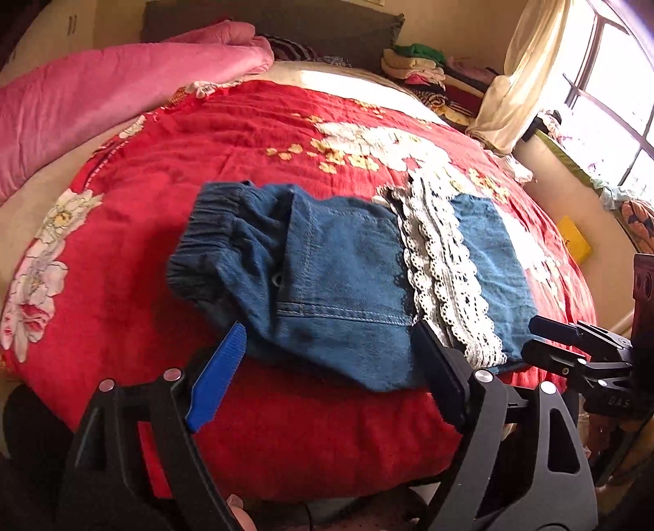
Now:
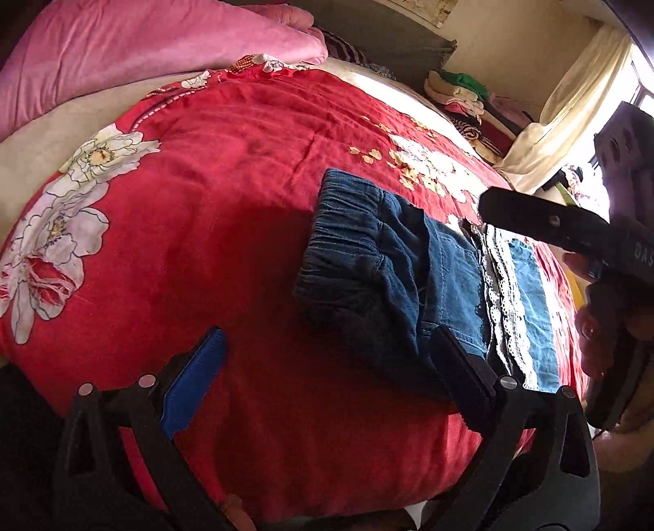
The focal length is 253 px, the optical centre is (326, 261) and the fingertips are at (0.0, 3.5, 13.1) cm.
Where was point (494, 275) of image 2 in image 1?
[421, 238]
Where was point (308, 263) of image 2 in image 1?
[169, 269]
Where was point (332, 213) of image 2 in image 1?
[194, 223]
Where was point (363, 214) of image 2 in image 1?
[221, 216]
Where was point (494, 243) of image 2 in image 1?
[424, 203]
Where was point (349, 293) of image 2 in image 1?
[198, 287]
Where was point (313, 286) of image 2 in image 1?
[175, 286]
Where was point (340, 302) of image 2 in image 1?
[196, 296]
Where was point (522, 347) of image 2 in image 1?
[472, 312]
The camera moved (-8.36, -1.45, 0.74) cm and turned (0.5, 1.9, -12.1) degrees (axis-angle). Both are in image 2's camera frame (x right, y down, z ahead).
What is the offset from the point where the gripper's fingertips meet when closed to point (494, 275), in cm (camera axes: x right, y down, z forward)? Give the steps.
In image 1: (421, 238)
Lens distortion: too large to triangulate
Estimated depth ≈ 20.4 cm
Right of the camera ≈ 16.3 cm
Down from the camera ≈ 1.4 cm
From the fingertips = (right, down, depth) - fingertips = (16.3, 1.4, 20.4) - (0.0, 3.5, 13.1) = (16.3, -2.1, 7.3) cm
Between the fingers? no
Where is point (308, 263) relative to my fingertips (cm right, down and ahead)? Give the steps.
In image 1: (169, 269)
Lens distortion: too large to triangulate
Estimated depth ≈ 11.1 cm
Right of the camera = (x - centre x) * depth / focal length = (308 - 326) * 11.1 / 253 = -0.8 cm
Down from the camera = (y - centre y) * depth / focal length = (263 - 261) * 11.1 / 253 = 0.1 cm
From the fingertips = (right, down, depth) - fingertips = (-0.8, 0.1, 11.1) - (0.0, 3.5, 13.1) = (-0.8, -3.4, -2.0) cm
Between the fingers? no
